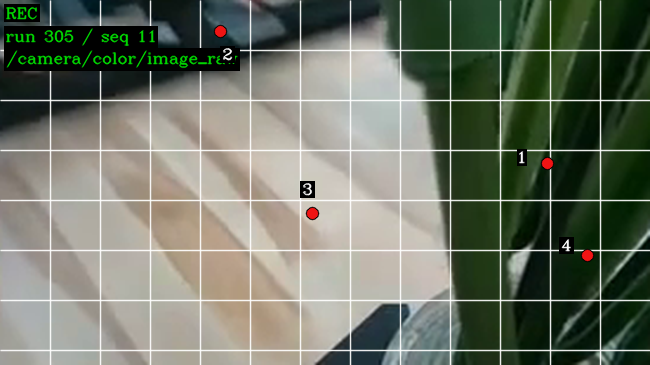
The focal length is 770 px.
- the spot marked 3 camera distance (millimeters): 527
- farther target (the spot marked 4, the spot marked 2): spot marked 2
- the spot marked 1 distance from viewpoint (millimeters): 75
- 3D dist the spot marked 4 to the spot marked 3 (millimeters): 454
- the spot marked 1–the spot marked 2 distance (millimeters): 678
